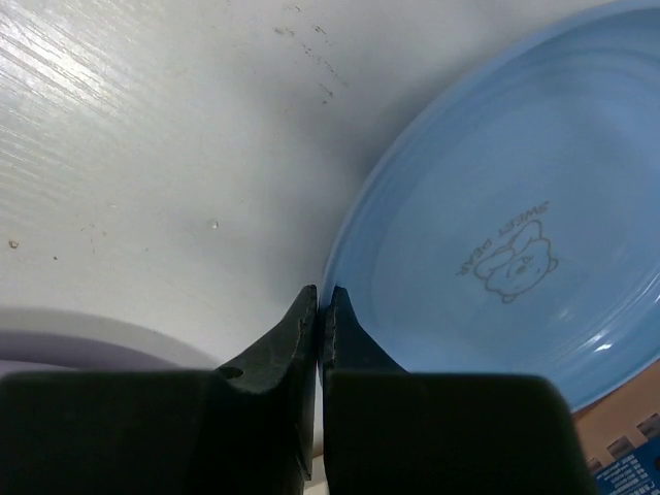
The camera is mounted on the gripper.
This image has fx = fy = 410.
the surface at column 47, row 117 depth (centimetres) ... 10.8
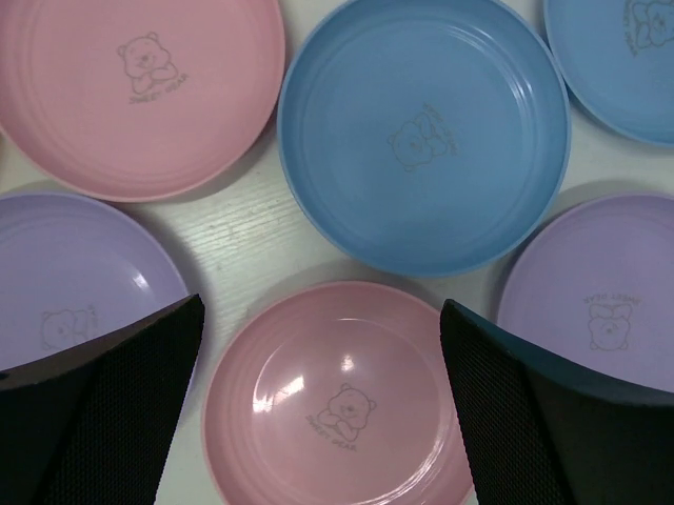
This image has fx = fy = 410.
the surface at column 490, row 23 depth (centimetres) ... 29.3
